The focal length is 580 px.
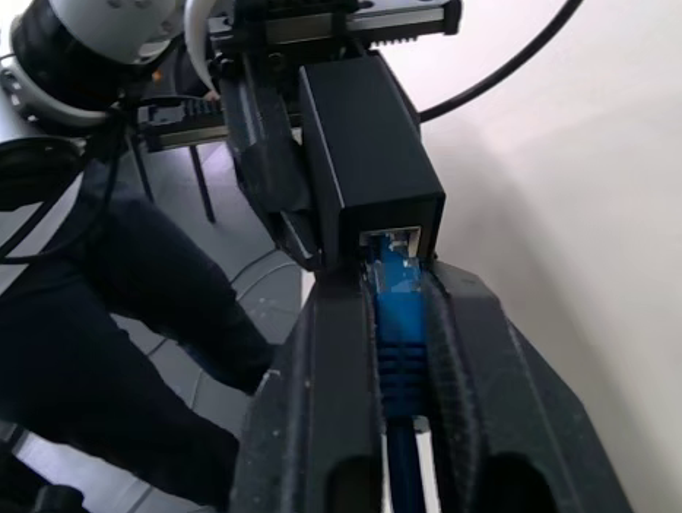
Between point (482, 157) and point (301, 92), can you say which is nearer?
point (301, 92)

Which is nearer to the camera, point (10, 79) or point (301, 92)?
point (301, 92)

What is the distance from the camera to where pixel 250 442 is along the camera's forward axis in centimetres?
6.5

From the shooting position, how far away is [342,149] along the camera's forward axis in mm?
103

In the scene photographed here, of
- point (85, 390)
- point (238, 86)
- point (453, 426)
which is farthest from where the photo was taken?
point (85, 390)

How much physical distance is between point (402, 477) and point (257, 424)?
2.5cm

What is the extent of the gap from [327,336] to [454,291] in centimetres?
2.0

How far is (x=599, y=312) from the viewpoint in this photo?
245 mm

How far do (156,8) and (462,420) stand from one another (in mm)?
221

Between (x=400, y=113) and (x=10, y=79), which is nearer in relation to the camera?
(x=400, y=113)

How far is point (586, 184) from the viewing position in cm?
29.5

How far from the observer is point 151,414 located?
77.3cm

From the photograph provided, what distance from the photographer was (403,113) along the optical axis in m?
0.111

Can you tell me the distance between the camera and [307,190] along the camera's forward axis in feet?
0.410

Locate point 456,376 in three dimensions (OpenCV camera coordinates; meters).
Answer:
(0.013, 0.014, 0.067)

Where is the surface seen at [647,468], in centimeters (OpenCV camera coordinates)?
(10.2, 7.0, 19.5)

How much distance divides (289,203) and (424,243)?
3.5 centimetres

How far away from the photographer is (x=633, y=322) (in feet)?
0.769

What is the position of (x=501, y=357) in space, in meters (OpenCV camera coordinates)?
(0.019, 0.012, 0.069)

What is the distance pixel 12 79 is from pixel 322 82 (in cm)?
20.5

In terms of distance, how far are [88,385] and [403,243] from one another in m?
0.685

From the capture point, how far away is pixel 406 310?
85 millimetres

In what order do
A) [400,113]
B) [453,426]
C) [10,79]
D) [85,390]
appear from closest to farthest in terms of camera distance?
[453,426], [400,113], [10,79], [85,390]
